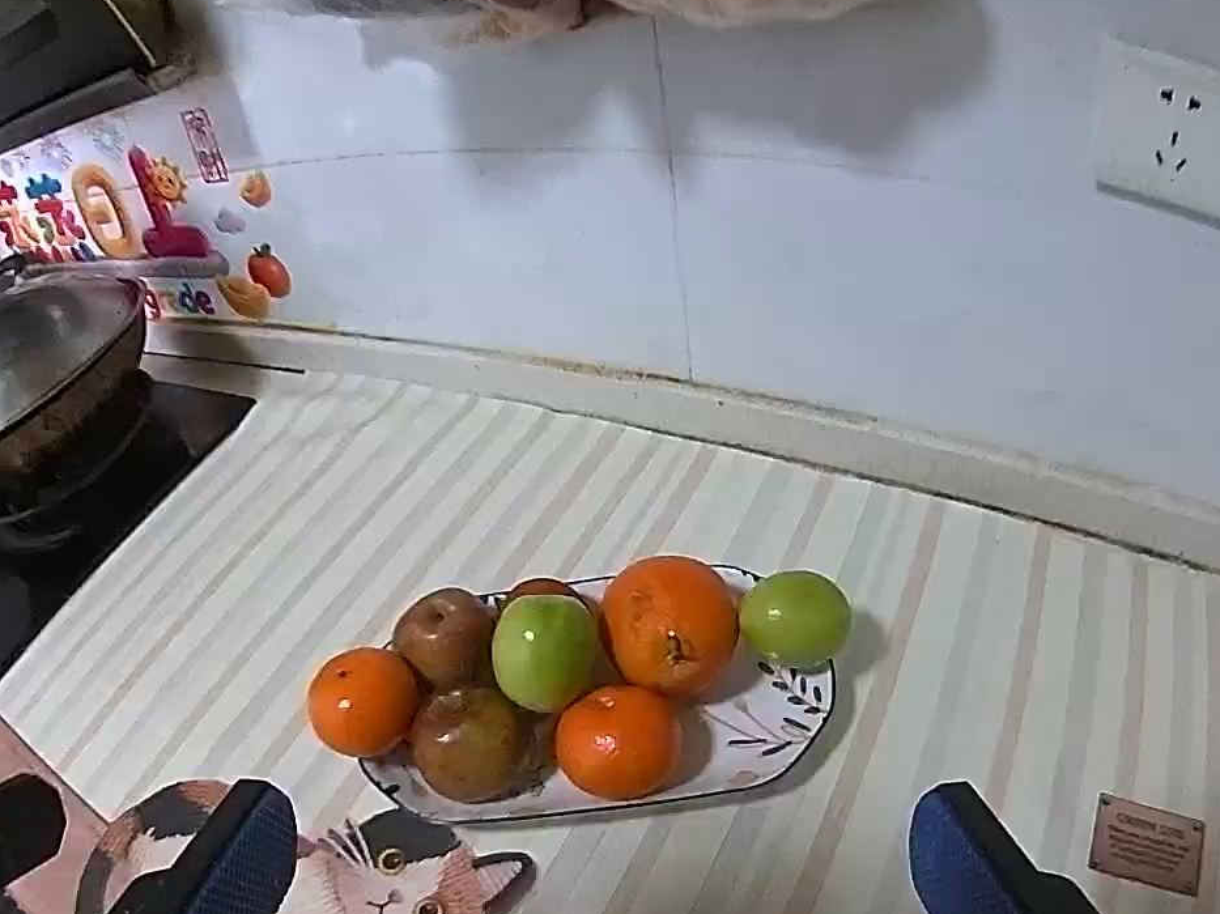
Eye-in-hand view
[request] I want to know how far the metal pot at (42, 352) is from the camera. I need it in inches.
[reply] It's 22.7 inches away.
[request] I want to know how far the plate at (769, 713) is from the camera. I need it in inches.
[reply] It's 17.5 inches away.
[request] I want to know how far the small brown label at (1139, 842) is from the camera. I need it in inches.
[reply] It's 14.0 inches away.
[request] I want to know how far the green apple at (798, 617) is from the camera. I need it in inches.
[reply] It's 16.2 inches away.
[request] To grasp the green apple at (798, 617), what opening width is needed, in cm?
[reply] roughly 5.9 centimetres
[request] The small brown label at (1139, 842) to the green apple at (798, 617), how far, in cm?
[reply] Estimated: 23.9 centimetres.
